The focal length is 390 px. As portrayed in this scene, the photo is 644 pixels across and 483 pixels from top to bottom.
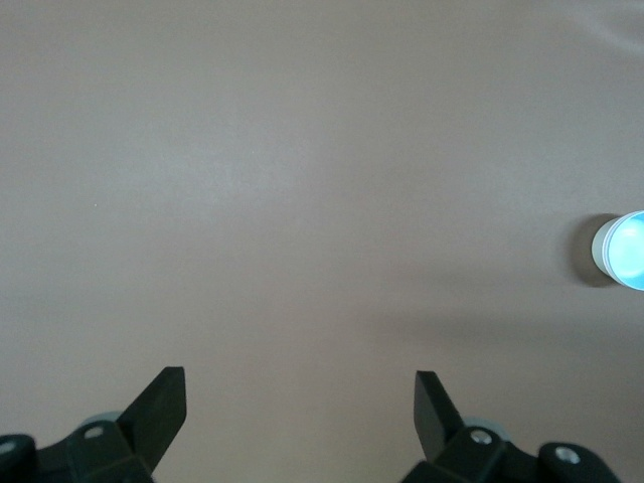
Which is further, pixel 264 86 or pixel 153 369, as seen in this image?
pixel 153 369

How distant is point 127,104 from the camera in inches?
25.38

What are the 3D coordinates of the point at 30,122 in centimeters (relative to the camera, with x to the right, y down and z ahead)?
(-49.8, -20.9, 65.3)

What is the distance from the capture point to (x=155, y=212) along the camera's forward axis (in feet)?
2.15

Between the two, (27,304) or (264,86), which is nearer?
(264,86)

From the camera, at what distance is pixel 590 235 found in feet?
2.06

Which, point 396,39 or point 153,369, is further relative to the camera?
point 153,369

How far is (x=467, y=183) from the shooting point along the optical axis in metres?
0.63

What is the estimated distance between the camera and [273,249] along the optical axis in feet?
2.14

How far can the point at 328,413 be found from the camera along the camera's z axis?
66.6 centimetres

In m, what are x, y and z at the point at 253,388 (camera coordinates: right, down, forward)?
(-0.124, 0.246, 0.670)

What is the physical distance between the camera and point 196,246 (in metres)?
0.66

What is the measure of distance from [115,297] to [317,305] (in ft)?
1.15

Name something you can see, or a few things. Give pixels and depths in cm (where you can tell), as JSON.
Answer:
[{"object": "whitish wall", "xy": [603, 253], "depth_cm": 59.2}, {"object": "blue bowl", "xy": [633, 251]}]

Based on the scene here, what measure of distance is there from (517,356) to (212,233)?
0.55m

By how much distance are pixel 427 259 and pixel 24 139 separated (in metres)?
0.71

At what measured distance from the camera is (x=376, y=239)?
2.107ft

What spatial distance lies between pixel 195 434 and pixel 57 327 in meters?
0.31
